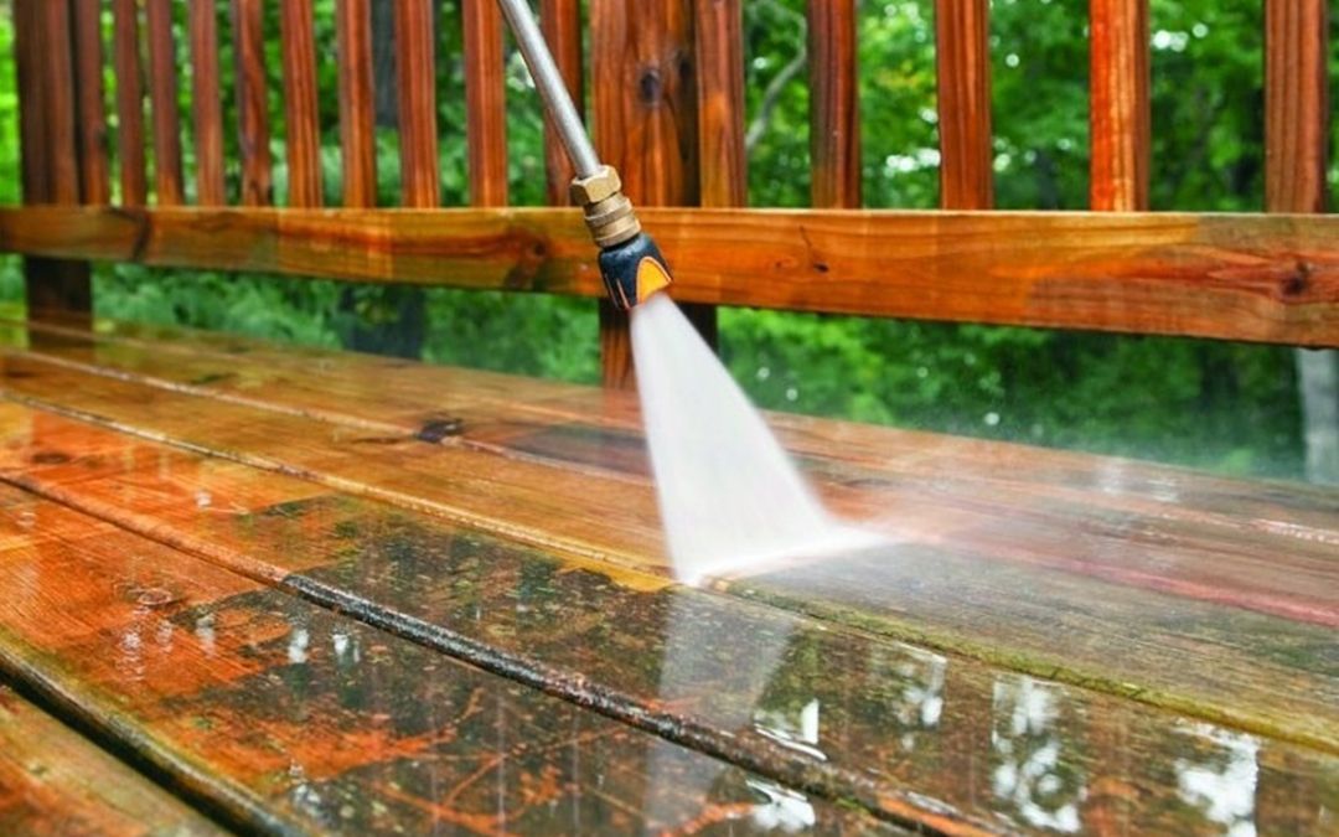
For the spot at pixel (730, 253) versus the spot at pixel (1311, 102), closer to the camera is the spot at pixel (1311, 102).
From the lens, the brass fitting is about 1.22 m away.
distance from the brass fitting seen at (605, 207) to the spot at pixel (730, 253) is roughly 0.50 m
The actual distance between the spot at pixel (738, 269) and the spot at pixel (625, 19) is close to 0.24 m.
